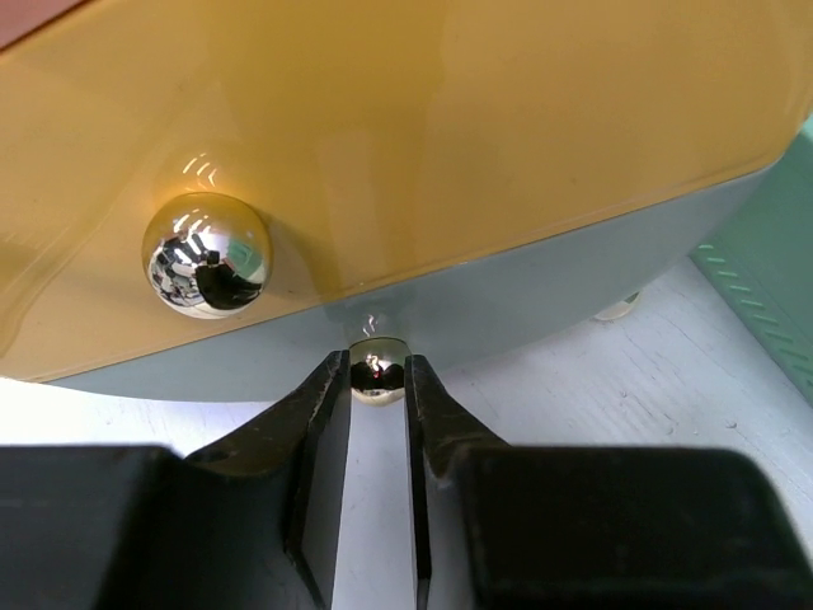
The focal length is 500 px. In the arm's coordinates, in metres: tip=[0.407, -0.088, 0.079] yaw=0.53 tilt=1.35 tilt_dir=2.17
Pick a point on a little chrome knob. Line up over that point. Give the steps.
Little chrome knob: at (376, 359)
Where the gripper would land: (379, 365)
Offset right in the image ≈ 0.001 m
Offset up in the image ≈ 0.000 m
Image right, in the arm's axes = (cos(yaw), sin(yaw)) = (cos(0.53), sin(0.53)) = (0.863, 0.506)
Image up, in the arm's axes = (-sin(yaw), cos(yaw)) = (-0.506, 0.863)
Move = offset right × image right + offset up × image up = 0.001 × (0.863, 0.506) + 0.000 × (-0.506, 0.863) = (0.001, 0.001) m
New position = tip + move = (0.407, -0.088) + (0.001, 0.001) = (0.408, -0.087) m
Distance to move = √(0.001² + 0.001²) = 0.001 m
Lined up already (within 0.02 m)? 0.001 < 0.02, so yes
